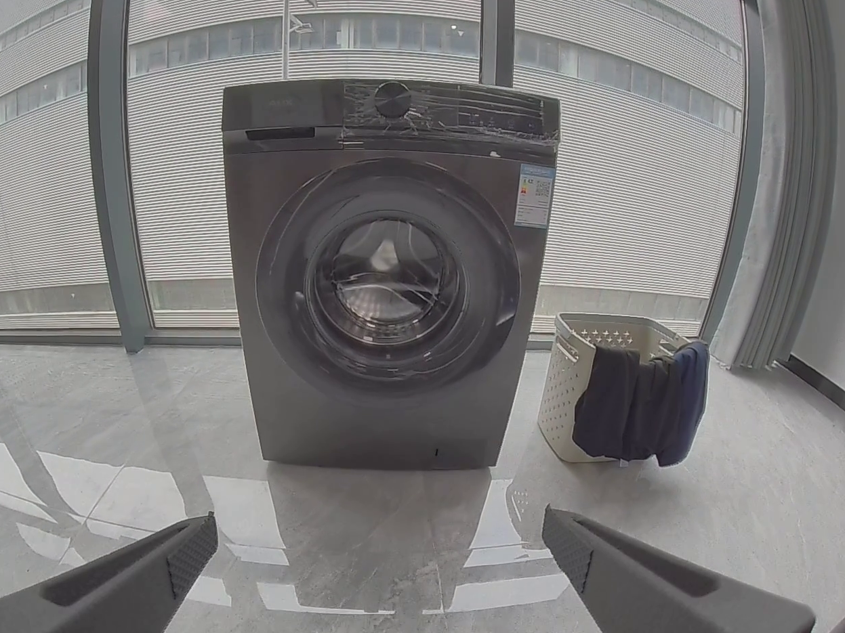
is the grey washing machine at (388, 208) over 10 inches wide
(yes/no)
Yes
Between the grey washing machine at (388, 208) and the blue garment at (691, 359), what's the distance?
Roughly 31.9 inches
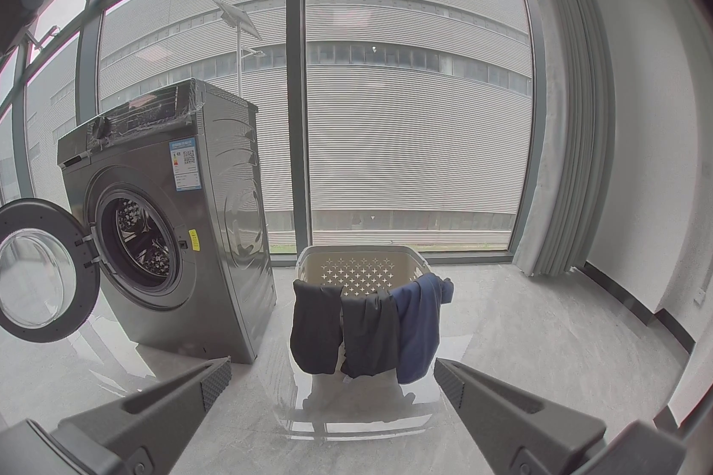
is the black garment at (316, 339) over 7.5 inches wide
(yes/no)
No
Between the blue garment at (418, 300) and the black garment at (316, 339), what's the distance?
Roughly 10.5 inches
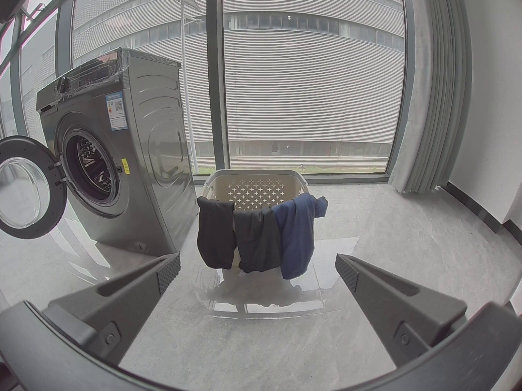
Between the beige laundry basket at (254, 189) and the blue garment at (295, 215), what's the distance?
Roughly 12.2 inches
